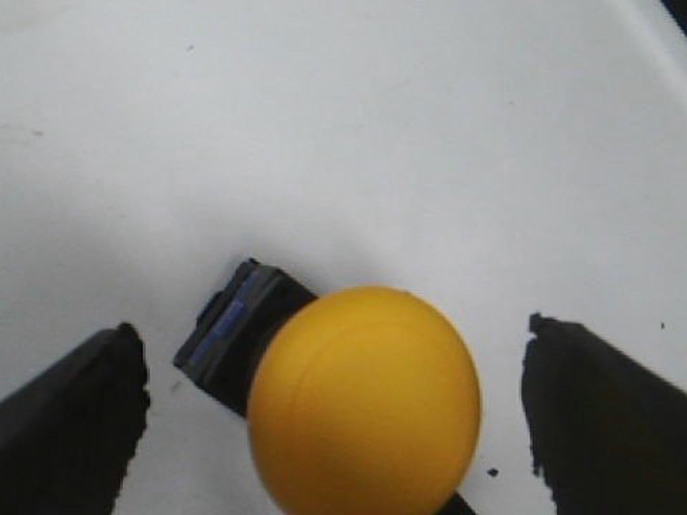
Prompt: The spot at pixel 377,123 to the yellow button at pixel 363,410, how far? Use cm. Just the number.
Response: 10.4

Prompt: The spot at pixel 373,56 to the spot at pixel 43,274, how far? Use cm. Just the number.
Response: 10.4

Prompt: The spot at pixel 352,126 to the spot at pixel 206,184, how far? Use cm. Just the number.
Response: 4.4

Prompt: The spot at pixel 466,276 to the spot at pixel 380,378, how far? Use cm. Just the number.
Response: 9.9

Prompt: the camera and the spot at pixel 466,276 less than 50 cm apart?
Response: Yes

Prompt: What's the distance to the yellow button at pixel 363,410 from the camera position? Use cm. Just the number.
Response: 11.1

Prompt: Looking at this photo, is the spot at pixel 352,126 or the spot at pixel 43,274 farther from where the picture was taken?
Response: spot at pixel 352,126

